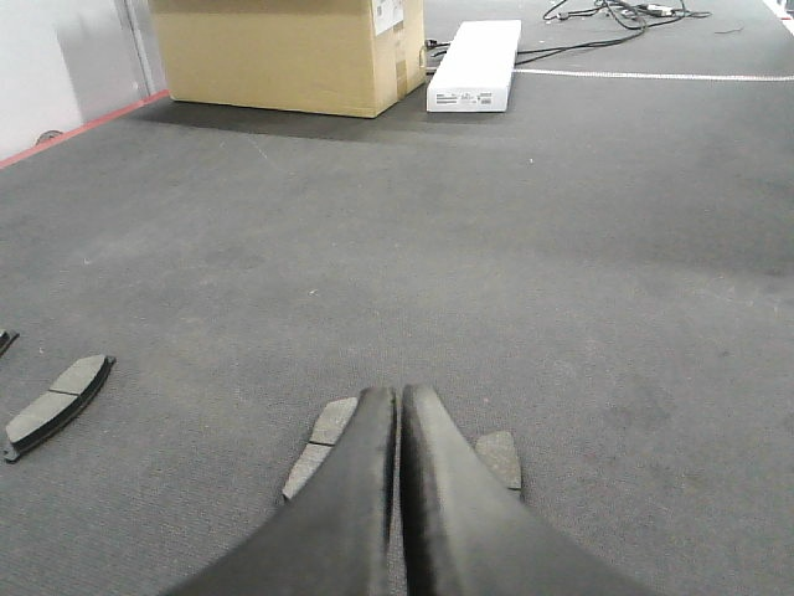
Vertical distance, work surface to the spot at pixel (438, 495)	0.264 m.
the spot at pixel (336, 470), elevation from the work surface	0.264 m.
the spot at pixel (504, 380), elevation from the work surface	0.000 m.
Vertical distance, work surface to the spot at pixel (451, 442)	0.259 m.
